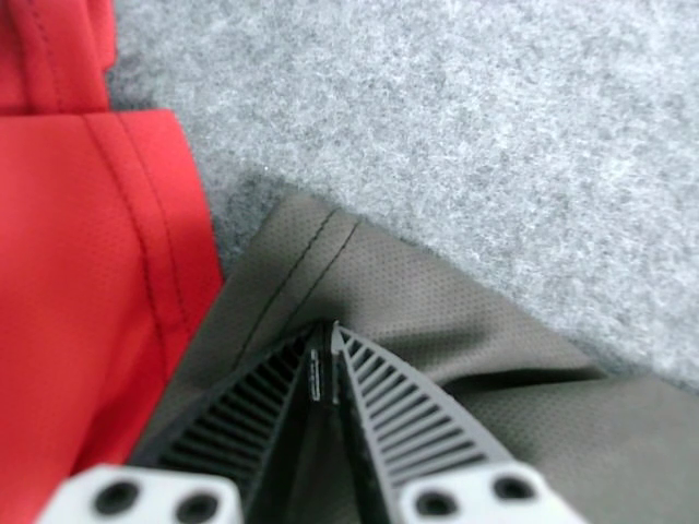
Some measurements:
Could you work out the distance between the surface at (139,249) and the surface at (97,82)?
A. 7.1 cm
B. 4.4 cm
-> B
Depth of the surface at (549,221) from the viewer?
A. 15.3 cm
B. 7.2 cm
-> A
Based on this photo, what's the distance between the surface at (543,16) and the surface at (487,354)?
A. 10.3 cm
B. 22.2 cm
-> A
Estimate how far the surface at (202,365) lies from the surface at (549,221) in the physical scene.
A. 11.1 cm
B. 5.6 cm
-> A
Can you tell if the surface at (202,365) is more than 20 cm away from the camera?
A. Yes
B. No
-> B
Depth to the surface at (422,263), please.
A. 7.2 cm
B. 27.5 cm
C. 14.0 cm
-> C
Does the surface at (543,16) fall at a range of less than 7 cm from the camera?
A. Yes
B. No
-> B
